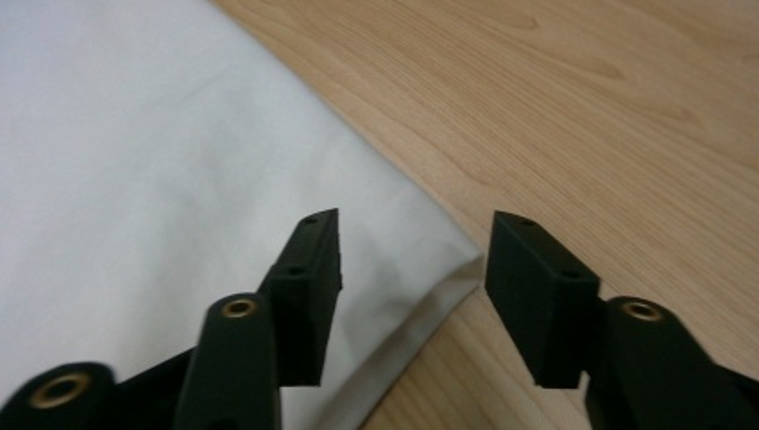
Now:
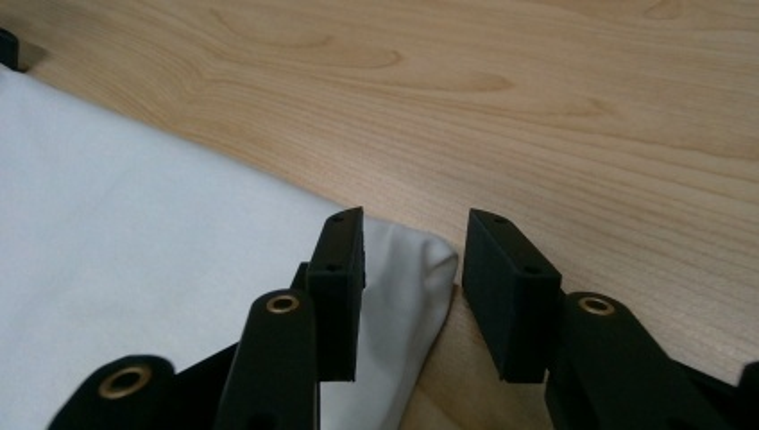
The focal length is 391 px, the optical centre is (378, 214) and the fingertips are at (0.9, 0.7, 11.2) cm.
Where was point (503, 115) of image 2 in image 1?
[611, 97]
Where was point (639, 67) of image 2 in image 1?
[727, 97]
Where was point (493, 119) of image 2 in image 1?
[602, 97]
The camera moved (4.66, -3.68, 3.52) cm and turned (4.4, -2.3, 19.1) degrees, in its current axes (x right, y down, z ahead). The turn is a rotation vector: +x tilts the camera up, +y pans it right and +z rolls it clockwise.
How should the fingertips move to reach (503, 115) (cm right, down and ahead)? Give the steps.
In image 1: (611, 97)
Lens distortion: small
Without the rotation = (611, 97) rotated by (-4.4, 2.3, -19.1) degrees = (579, 55)
Disparity in x = 579 - 503 = 76 px
Pixels from centre = 579 - 378 = 201 px
Depth = (focal length × move right - pixels from centre × move ahead) / disparity = (391 × 4.66 - 201 × 3.52) / 76 = (1822.06 - 707.52) / 76 = 1114.54 / 76 = 14.7 cm
Right of the camera = (x - centre x) × depth / focal length = (503 - 378) × 14.7 / 391 = 4.7 cm
Down from the camera = (y - centre y) × depth / focal length = (115 - 214) × 14.7 / 391 = -3.7 cm
Offset = (right, down, depth) - fingertips = (4.7, -3.7, 14.7) - (0.9, 0.7, 11.2) = (3.8, -4.4, 3.5) cm
Between the fingers? no
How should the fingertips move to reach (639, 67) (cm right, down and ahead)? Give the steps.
In image 1: (727, 97)
Lens distortion: small
Without the rotation = (727, 97) rotated by (-4.4, 2.3, -19.1) degrees = (691, 15)
Disparity in x = 691 - 639 = 52 px
Pixels from centre = 691 - 378 = 313 px
Depth = (focal length × move right - pixels from centre × move ahead) / disparity = (391 × 4.66 - 313 × 3.52) / 52 = (1822.06 - 1101.76) / 52 = 720.3 / 52 = 13.9 cm
Right of the camera = (x - centre x) × depth / focal length = (639 - 378) × 13.9 / 391 = 9.3 cm
Down from the camera = (y - centre y) × depth / focal length = (67 - 214) × 13.9 / 391 = -5.2 cm
Offset = (right, down, depth) - fingertips = (9.3, -5.2, 13.9) - (0.9, 0.7, 11.2) = (8.4, -5.9, 2.7) cm
Between the fingers? no
